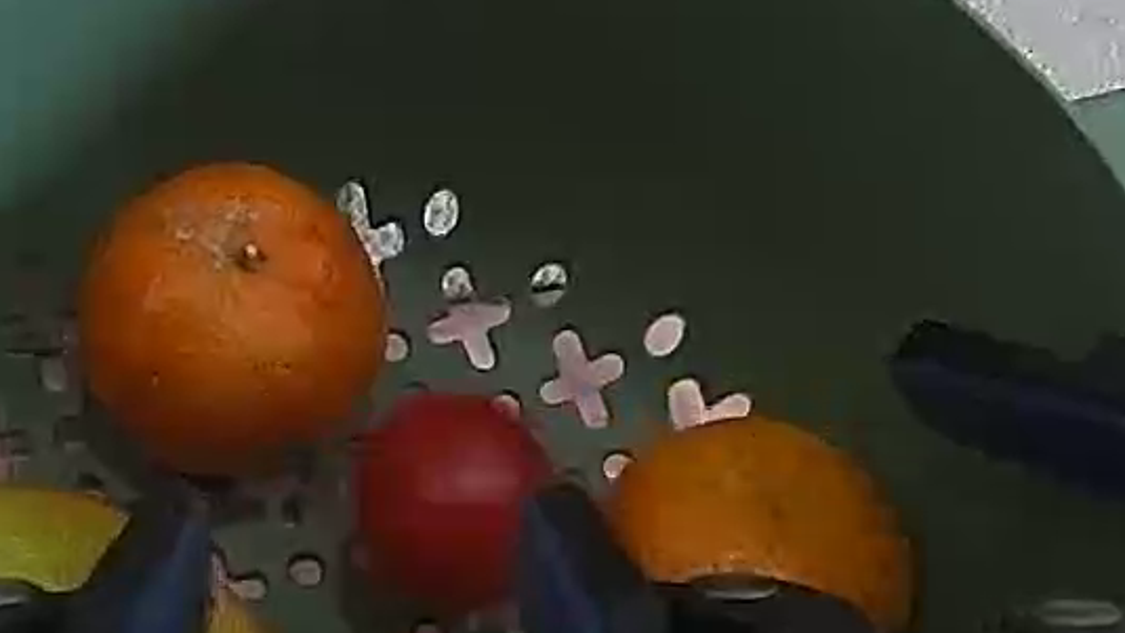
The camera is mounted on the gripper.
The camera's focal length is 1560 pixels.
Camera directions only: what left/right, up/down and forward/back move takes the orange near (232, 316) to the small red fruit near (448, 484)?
1.1 in right / 0.8 in down / 0.3 in back
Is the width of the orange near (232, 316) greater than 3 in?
no
